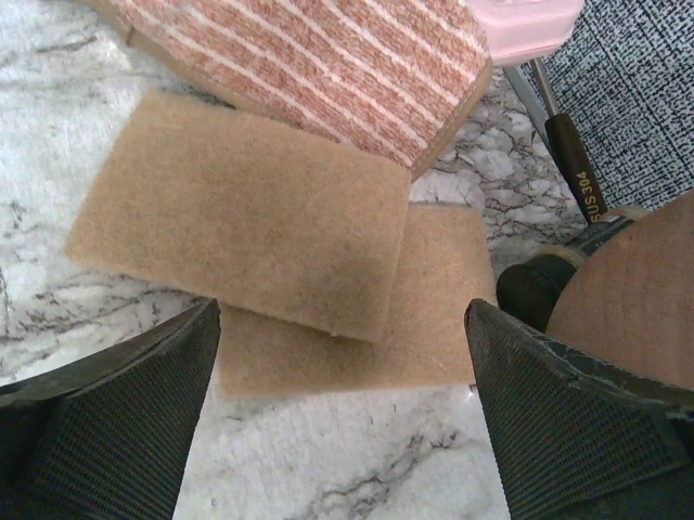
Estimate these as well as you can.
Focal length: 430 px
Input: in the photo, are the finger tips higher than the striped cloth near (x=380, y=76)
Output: No.
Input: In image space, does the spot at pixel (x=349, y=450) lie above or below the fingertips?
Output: The spot at pixel (x=349, y=450) appears below the fingertips in the photo.
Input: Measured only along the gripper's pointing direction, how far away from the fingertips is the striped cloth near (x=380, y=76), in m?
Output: Looks like 0.140 m.
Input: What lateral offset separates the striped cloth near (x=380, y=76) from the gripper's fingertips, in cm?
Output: 2.2 cm right, roughly.
